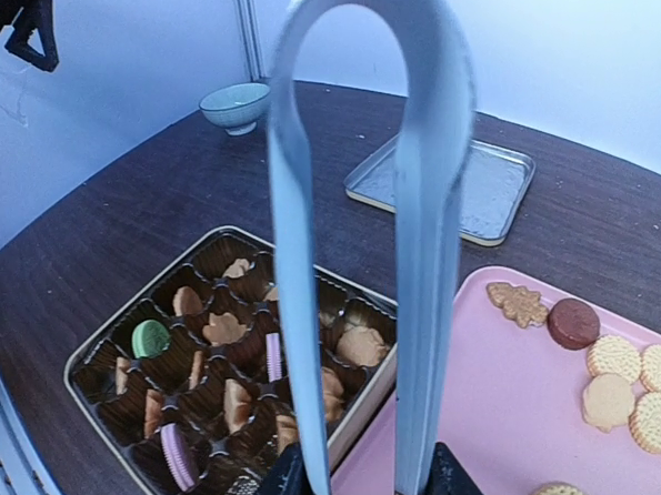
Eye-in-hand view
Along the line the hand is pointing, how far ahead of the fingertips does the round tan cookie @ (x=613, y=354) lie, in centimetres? 12.8 centimetres.
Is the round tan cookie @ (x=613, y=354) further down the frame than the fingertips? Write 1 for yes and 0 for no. 0.
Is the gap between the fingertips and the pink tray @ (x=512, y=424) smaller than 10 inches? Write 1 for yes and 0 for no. 1
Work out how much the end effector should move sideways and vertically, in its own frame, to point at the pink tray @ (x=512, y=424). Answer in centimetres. Right: 10.0 centimetres, then down: 10.5 centimetres.
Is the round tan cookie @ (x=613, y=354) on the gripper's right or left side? Right.
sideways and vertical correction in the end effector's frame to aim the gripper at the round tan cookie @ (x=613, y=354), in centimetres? Right: 19.3 centimetres, then down: 7.7 centimetres.
